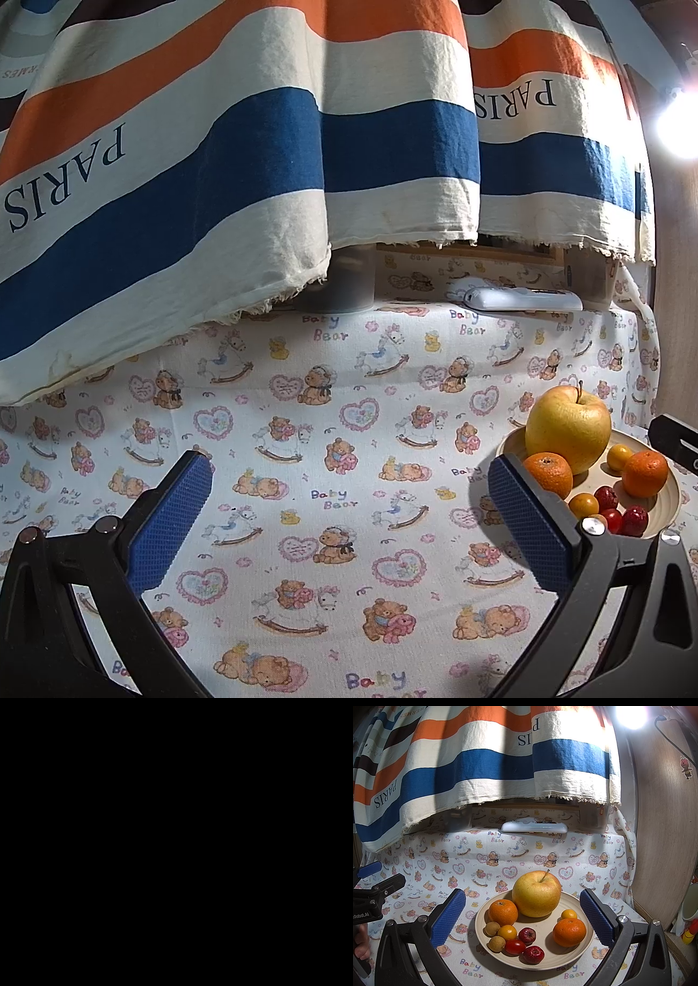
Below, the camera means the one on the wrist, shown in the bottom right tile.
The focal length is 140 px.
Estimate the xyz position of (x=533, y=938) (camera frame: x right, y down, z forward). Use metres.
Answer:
(0.012, 0.132, 0.164)

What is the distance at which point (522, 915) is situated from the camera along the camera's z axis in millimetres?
228

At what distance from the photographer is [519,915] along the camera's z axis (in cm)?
22.8

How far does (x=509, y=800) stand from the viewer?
43.7 centimetres

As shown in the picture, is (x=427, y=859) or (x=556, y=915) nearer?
(x=556, y=915)

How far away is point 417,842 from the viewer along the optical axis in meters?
0.295

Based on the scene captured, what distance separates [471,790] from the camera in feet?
0.716

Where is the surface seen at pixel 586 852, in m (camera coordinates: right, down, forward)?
(0.144, 0.016, 0.301)

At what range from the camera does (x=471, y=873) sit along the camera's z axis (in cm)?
31.6

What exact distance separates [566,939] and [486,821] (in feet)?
1.155

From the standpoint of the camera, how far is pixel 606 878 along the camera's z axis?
0.933 feet

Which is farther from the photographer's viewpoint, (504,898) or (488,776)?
(504,898)

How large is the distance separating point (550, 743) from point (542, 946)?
335mm

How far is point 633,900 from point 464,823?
0.484 m

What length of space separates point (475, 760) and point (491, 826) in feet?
0.630

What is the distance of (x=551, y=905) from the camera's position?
205 millimetres

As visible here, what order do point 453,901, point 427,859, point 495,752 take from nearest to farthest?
point 453,901, point 495,752, point 427,859

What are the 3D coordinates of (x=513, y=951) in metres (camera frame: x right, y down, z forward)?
(-0.015, 0.137, 0.141)

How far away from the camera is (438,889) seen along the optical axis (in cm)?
29.5

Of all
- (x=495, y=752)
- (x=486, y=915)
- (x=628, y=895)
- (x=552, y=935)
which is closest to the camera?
(x=552, y=935)

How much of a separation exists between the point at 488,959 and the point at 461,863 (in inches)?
9.25

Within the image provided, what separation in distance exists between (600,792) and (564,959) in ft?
0.912

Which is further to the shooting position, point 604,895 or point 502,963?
point 604,895
